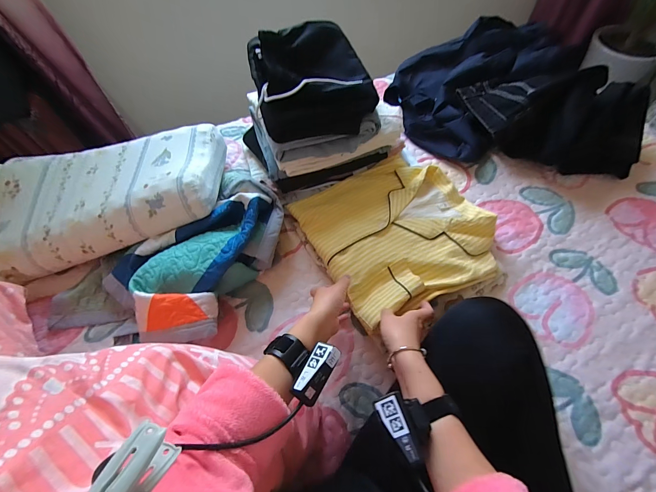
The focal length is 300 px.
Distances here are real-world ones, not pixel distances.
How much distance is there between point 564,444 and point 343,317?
1.290ft

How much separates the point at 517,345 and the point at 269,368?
33.6 centimetres

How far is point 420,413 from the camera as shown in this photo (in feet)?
1.078

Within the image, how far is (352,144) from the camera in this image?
614 mm

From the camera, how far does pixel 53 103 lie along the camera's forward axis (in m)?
0.865

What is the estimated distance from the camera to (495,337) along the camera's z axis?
0.426 metres

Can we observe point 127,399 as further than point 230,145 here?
No

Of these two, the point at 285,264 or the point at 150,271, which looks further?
the point at 285,264

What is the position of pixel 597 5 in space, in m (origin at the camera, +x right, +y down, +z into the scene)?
(1.119, -0.998, 1.261)

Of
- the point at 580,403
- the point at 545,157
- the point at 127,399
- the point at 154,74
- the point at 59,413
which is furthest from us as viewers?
the point at 154,74

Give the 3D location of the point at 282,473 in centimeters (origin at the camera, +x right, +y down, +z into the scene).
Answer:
(-5.7, 28.7, 38.2)

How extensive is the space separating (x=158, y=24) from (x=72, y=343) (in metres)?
1.131

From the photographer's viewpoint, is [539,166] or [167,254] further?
[539,166]

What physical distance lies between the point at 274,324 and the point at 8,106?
2.934ft

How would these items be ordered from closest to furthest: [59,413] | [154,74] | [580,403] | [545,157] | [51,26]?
1. [59,413]
2. [580,403]
3. [545,157]
4. [51,26]
5. [154,74]

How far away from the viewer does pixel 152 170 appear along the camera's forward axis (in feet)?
2.026

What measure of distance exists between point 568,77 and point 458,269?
1.621 ft

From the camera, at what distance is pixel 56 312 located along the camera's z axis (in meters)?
0.570

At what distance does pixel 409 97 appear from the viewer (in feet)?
2.799

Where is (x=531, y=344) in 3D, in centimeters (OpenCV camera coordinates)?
(28.6, 13.8, 42.6)

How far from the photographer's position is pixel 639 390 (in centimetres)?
50.6

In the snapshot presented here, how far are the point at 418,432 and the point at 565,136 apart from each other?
68.7cm

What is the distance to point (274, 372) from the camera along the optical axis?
0.363 m
